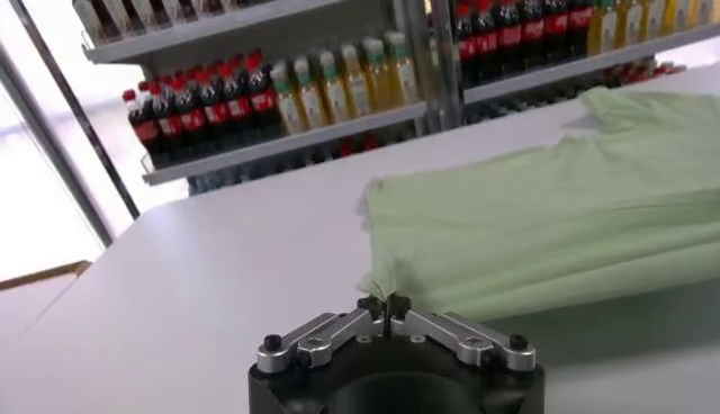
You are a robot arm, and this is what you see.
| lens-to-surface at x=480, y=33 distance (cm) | 108.0 |
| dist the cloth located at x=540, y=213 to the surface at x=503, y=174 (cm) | 10.2 |
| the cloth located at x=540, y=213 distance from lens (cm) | 35.3 |
